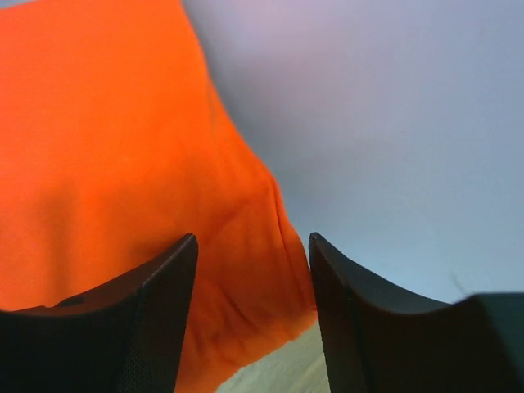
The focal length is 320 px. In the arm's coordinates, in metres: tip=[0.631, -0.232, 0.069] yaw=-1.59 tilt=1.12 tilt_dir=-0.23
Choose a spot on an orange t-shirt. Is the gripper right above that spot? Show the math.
Orange t-shirt: at (124, 155)
Spot straight below the gripper: (241, 242)
Gap right in the picture ≈ -0.057 m
Gap up in the picture ≈ 0.041 m
Picture right, in the arm's axes = (cos(yaw), sin(yaw)) = (cos(-1.59), sin(-1.59)) = (-0.019, -1.000)
Picture up, in the arm's axes = (-sin(yaw), cos(yaw)) = (1.000, -0.019)
Move = gap right · picture right + gap up · picture up = -0.057 · (-0.019, -1.000) + 0.041 · (1.000, -0.019) = (0.042, 0.056) m
Goal = tip + move = (0.631, -0.232) + (0.042, 0.056) = (0.673, -0.176) m
Length of the move = √(0.042² + 0.056²) = 0.070 m
Lined up (within 0.02 m)? 0.070 ≥ 0.02, so no
